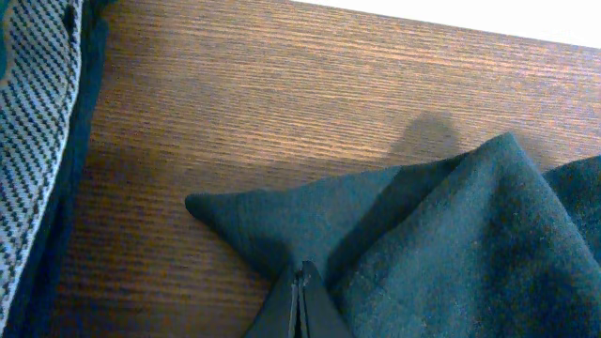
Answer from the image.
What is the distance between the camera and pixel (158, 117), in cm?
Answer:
13.2 centimeters.
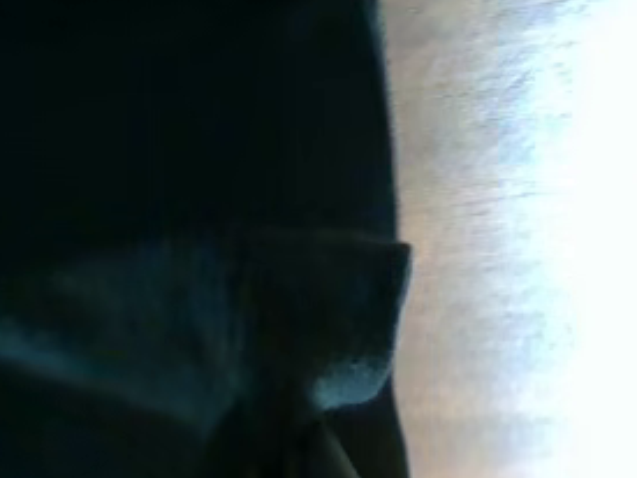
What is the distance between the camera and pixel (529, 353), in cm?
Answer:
28.2 centimeters.
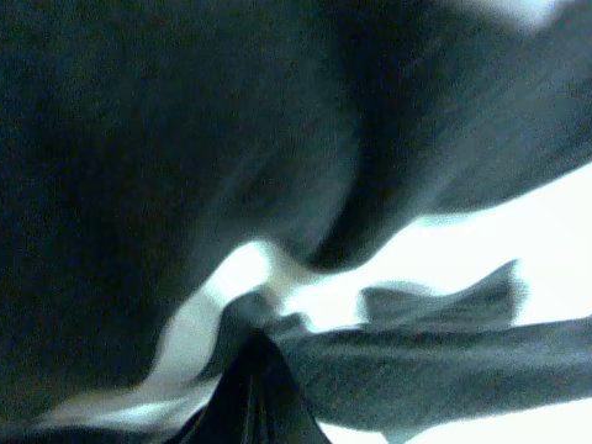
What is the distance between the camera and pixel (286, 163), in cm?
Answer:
9.8 centimeters.
